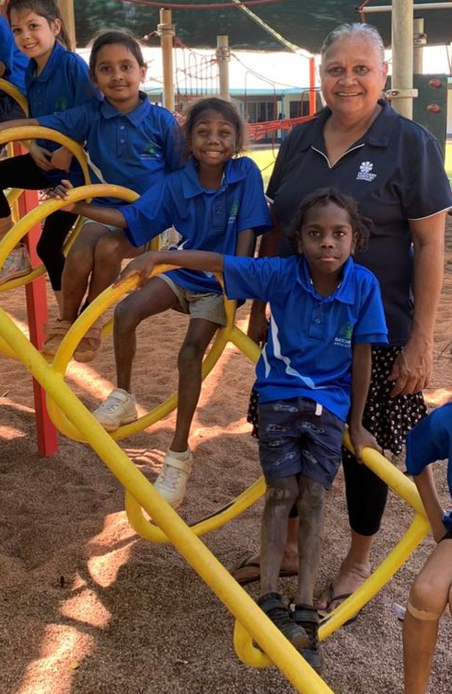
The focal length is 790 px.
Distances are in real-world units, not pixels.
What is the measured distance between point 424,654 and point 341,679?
0.55 metres

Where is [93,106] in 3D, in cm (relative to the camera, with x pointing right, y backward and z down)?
(-39, -234, -72)

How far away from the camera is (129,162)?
234 centimetres

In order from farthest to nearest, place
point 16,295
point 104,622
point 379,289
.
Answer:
point 16,295 → point 104,622 → point 379,289

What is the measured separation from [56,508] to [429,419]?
186 centimetres

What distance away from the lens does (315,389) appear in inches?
70.5

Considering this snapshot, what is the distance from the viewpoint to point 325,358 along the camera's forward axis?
1815mm

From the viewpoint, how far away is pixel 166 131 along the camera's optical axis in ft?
7.59

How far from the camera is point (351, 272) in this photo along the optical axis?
1.80 metres

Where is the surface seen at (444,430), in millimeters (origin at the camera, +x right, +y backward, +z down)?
(441, -1594, 169)

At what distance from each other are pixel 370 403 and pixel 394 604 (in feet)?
2.54

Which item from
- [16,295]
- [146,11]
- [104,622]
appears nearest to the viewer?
[104,622]

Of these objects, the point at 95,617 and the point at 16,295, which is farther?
the point at 16,295

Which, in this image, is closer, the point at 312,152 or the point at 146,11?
the point at 312,152

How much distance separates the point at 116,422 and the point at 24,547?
0.84 meters

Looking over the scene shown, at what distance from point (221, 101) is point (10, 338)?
82 centimetres

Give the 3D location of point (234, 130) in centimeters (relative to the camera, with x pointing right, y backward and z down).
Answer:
(2, -206, -57)

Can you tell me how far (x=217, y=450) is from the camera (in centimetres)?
360

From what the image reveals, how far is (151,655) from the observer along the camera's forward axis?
2.16 meters

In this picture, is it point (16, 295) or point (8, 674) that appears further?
point (16, 295)

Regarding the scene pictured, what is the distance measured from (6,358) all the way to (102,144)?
3041mm

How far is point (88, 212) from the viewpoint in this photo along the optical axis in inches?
85.0

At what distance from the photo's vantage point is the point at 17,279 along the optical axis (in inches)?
108
